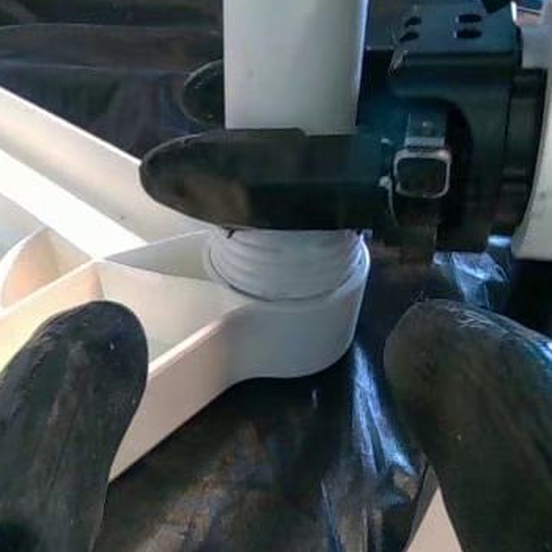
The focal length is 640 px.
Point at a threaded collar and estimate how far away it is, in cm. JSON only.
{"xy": [285, 260], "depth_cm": 17.7}
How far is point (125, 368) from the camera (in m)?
0.092
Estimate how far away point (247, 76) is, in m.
0.154
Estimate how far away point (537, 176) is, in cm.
14.1
